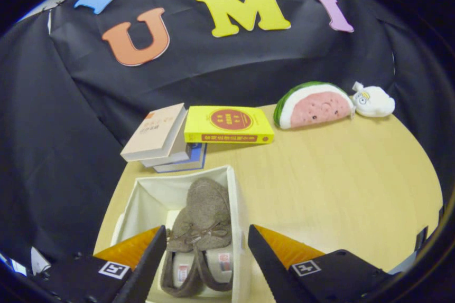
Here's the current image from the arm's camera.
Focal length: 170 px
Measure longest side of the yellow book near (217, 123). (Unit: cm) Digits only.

26.0

